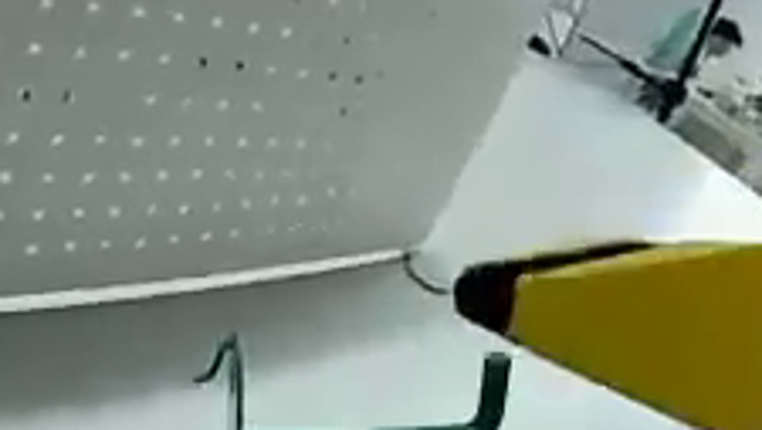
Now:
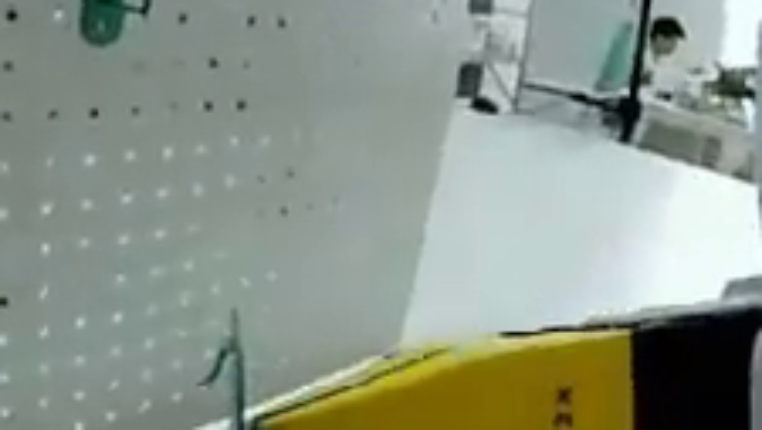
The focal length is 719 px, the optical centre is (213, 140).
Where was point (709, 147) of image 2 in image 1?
[735, 156]
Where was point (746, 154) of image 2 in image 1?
out of view
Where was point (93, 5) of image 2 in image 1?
out of view
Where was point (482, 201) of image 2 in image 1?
[519, 133]
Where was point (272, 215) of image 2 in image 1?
[347, 79]
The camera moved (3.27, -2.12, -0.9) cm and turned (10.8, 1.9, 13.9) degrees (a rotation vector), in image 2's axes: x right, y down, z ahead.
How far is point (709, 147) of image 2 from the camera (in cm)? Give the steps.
Same point in image 1: (735, 156)
Lens distortion: too large to triangulate
Estimated depth ≈ 270.6 cm
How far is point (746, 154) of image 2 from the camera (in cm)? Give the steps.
Same point in image 1: out of view, so can't triangulate
Estimated depth ≈ 257.1 cm
